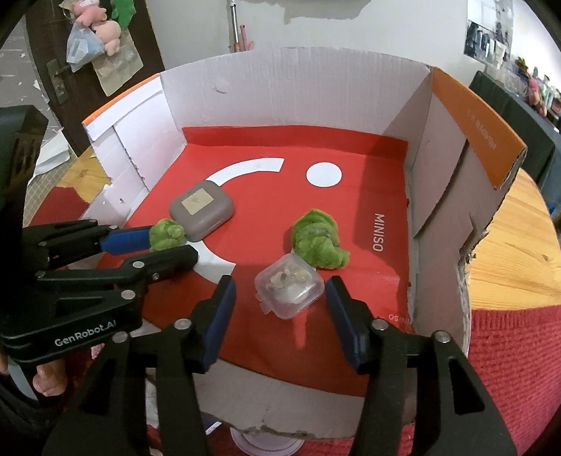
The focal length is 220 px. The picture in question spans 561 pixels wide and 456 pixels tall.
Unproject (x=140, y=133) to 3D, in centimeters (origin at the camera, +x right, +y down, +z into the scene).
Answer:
(-14.7, -10.0, 18.4)

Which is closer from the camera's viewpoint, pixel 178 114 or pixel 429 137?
pixel 429 137

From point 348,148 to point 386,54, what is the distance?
0.330ft

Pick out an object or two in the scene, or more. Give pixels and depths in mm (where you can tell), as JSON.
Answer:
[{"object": "wooden table", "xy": [514, 247]}, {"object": "small clear plastic box", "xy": [288, 288]}, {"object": "cardboard box", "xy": [299, 92], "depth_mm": 173}]

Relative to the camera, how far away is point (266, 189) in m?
0.194

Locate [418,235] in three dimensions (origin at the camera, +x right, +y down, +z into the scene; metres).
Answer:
(0.104, 0.006, 0.144)

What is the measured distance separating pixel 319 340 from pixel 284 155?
0.172m

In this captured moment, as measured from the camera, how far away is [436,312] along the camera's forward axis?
8.9 centimetres

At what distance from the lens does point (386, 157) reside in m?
0.189

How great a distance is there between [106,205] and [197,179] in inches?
3.95

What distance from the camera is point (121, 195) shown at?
0.596 ft

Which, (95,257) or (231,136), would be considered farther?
(231,136)

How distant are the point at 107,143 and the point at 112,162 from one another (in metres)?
0.020

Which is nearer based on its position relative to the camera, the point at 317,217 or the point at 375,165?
the point at 317,217

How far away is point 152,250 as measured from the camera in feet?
0.463

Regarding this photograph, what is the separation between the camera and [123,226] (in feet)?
0.607

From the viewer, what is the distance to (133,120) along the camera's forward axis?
169 millimetres

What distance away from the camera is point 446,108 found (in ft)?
0.322
